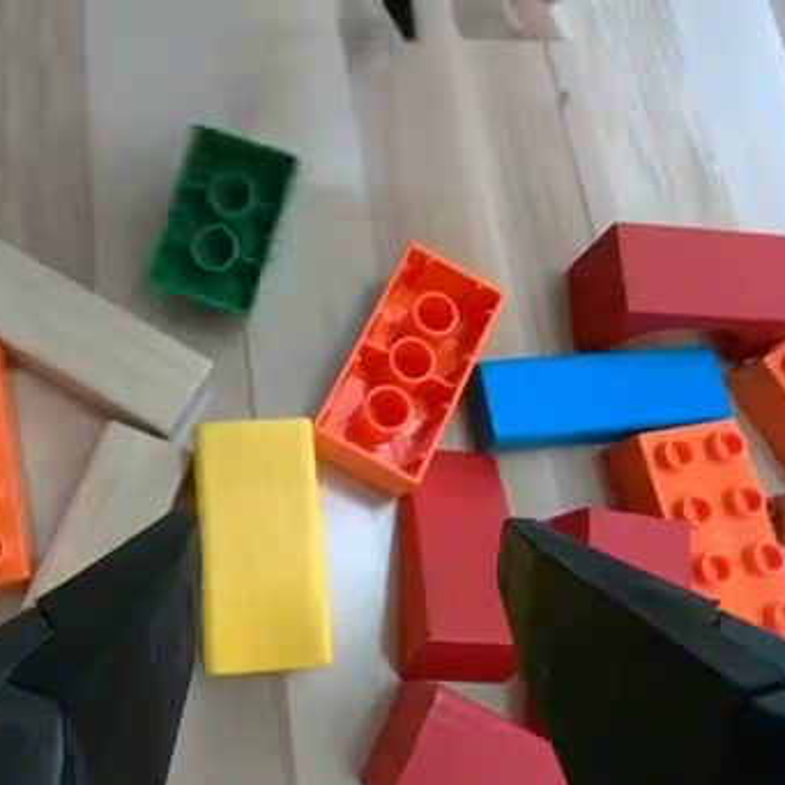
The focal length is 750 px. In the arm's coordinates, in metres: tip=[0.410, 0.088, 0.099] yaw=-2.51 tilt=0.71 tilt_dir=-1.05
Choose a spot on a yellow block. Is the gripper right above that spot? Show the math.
Yellow block: pixel (261, 542)
Spot straight below the gripper: (308, 601)
Gap right in the image ≈ -0.012 m
Gap up in the image ≈ 0.014 m
Image right, in the arm's axes = (cos(yaw), sin(yaw)) = (cos(-2.51), sin(-2.51)) = (-0.807, -0.590)
Image up, in the arm's axes = (-sin(yaw), cos(yaw)) = (0.590, -0.807)
Move = gap right × image right + gap up × image up = -0.012 × (-0.807, -0.590) + 0.014 × (0.590, -0.807) = (0.018, -0.004) m
New position = tip + move = (0.410, 0.088) + (0.018, -0.004) = (0.428, 0.084) m
Distance to move = √(0.018² + (-0.004)²) = 0.018 m
Lined up (within 0.02 m)? 0.018 < 0.02, so yes
